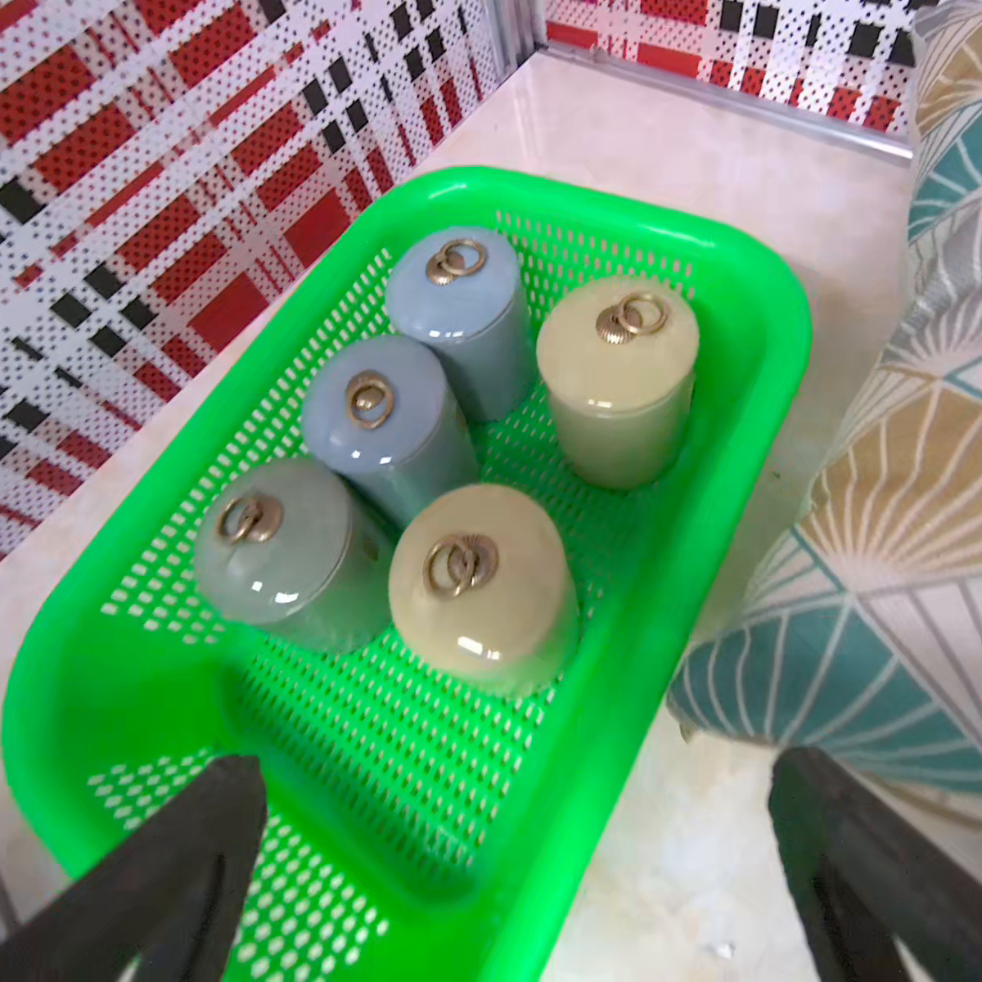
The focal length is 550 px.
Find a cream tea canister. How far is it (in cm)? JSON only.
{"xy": [617, 339], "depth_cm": 26.3}
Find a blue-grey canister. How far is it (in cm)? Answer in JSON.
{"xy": [383, 417], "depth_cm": 27.5}
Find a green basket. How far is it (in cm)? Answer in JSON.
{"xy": [443, 792], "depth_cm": 28.4}
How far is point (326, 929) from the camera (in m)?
0.232
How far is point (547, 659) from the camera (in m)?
0.246
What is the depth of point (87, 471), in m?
0.477
